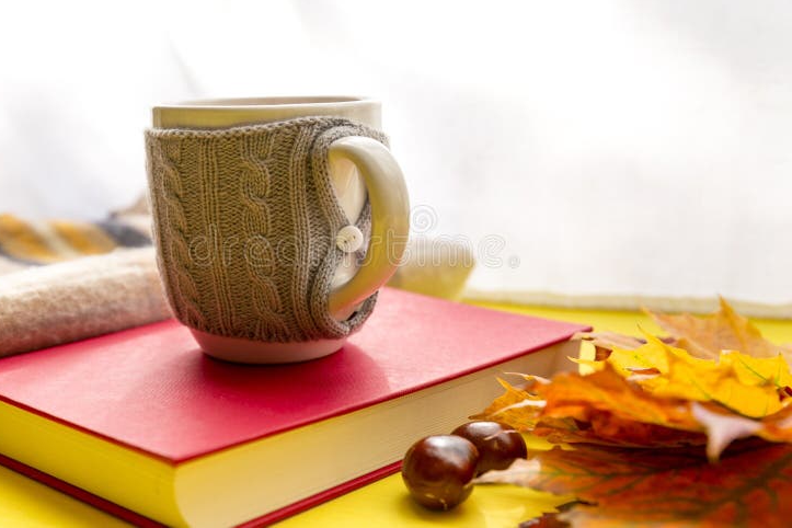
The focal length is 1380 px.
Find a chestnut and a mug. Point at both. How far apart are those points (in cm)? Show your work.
Chestnut: pixel (440, 470), depth ≈ 50.8 cm
Mug: pixel (275, 221), depth ≈ 55.7 cm
Gap in the image plane ≈ 11.2 cm
Depth gap = 55.7 - 50.8 = 4.9 cm
Total distance = √(gap in the image plane² + depth gap²) = √(11.2² + 4.9²) = 12.2 cm
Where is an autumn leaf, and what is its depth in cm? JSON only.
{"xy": [597, 413], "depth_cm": 51.0}
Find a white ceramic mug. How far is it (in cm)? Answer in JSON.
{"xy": [349, 191], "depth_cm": 57.2}
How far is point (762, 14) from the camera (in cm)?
73.0
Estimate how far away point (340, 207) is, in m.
0.566
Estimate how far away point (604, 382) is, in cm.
48.4
